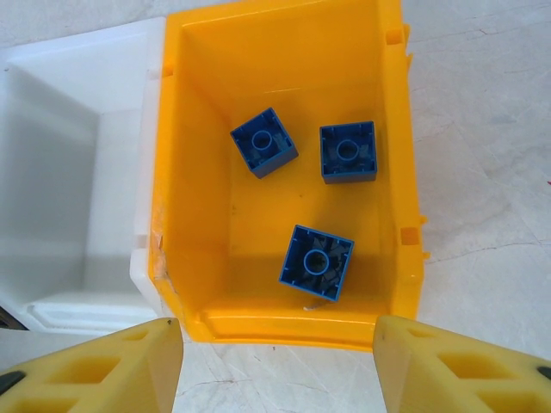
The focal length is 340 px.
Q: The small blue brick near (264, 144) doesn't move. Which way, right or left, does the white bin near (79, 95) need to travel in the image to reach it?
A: right
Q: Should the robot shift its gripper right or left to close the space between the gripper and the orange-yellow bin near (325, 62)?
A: right
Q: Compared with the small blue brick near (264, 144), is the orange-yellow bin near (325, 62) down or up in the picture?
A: up
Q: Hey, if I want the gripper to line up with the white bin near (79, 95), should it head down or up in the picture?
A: up
